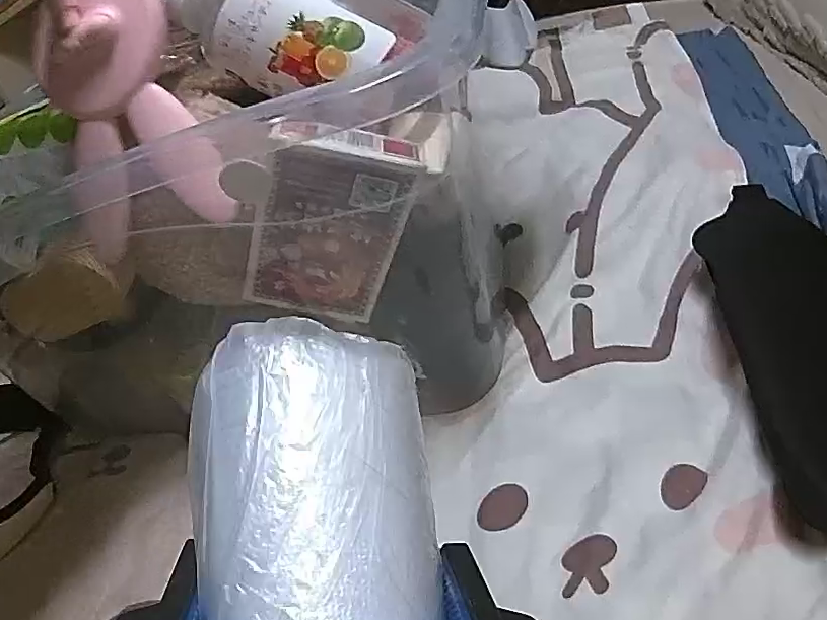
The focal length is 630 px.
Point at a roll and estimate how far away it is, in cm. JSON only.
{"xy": [314, 525], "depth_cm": 9.1}
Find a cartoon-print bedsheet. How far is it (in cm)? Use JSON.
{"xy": [608, 474], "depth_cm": 25.9}
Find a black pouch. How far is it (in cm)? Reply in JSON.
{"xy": [821, 377], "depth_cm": 20.8}
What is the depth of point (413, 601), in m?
0.093
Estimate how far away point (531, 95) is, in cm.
46.4
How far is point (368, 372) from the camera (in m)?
0.100
